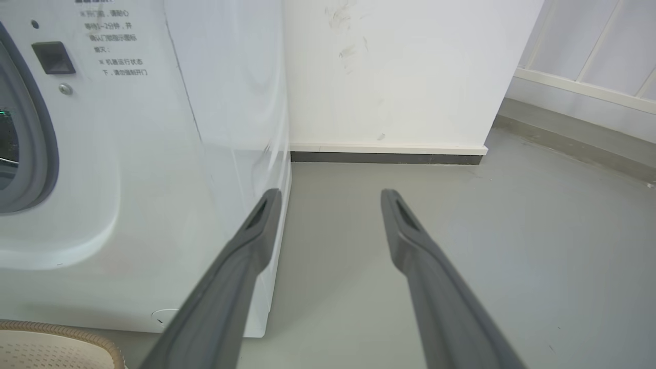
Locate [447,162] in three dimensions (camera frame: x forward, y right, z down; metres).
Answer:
(0.926, 0.444, -0.070)

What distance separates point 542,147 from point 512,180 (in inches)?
13.51

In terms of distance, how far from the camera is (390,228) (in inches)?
3.74

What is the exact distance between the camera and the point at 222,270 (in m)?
0.072

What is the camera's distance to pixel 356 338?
1.552 feet

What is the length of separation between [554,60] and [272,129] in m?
1.367

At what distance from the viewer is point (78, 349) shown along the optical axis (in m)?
0.334

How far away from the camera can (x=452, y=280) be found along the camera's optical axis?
0.227 feet

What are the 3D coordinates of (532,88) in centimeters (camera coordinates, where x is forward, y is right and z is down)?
(121.1, 101.4, -46.2)

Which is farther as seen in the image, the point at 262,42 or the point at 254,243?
the point at 262,42

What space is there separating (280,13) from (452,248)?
713 mm

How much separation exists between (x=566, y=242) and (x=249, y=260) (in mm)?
901

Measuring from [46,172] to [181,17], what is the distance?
21.8 centimetres

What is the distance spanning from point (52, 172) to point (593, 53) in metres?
1.710

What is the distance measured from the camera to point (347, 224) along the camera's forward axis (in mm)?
700

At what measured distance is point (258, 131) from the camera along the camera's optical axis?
1.243 feet

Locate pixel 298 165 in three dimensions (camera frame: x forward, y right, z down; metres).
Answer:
(0.921, -0.104, -0.061)

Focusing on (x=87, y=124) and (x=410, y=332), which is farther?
(x=410, y=332)

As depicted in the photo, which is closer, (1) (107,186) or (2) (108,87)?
(2) (108,87)

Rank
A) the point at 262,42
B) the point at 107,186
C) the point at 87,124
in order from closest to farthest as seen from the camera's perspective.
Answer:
the point at 87,124 < the point at 107,186 < the point at 262,42

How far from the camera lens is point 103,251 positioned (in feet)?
0.914

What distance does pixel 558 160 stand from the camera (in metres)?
0.970

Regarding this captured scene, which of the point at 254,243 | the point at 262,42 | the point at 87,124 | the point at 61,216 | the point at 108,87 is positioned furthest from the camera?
the point at 262,42
